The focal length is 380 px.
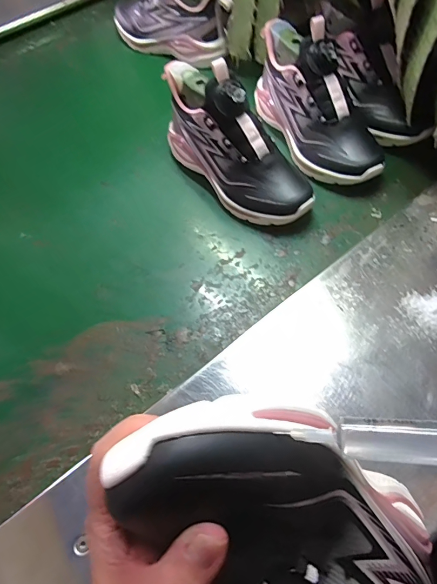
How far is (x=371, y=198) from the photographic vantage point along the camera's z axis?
0.518 meters

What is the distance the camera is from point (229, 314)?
17.66 inches

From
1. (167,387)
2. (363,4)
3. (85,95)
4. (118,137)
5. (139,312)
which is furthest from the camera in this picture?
(85,95)

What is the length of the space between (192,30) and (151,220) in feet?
1.166

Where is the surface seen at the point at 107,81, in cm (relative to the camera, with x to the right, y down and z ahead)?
(-20.1, -37.9, 69.1)

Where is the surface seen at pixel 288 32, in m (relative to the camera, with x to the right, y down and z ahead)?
(0.094, -0.350, 0.517)

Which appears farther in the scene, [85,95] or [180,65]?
[85,95]

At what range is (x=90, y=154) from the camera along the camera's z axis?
0.595 metres

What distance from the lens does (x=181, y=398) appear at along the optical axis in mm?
376

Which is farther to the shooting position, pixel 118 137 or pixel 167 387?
pixel 118 137

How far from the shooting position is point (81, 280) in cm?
48.6

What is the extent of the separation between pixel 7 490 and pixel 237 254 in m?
0.354

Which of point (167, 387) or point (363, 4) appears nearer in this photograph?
point (167, 387)

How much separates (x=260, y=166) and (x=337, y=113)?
0.128 meters

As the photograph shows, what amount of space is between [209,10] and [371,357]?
580 millimetres

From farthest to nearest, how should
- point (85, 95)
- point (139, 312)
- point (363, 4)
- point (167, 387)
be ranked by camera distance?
point (85, 95) > point (363, 4) > point (139, 312) > point (167, 387)

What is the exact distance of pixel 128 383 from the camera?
416mm

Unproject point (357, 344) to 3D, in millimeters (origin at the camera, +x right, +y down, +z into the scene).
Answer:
(143, 54, 393)

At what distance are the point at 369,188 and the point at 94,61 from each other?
56.3 cm

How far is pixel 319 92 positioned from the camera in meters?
0.496

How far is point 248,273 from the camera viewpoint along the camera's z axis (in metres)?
0.476

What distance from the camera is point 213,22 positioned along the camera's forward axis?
61.9 cm

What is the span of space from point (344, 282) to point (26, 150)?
539 millimetres
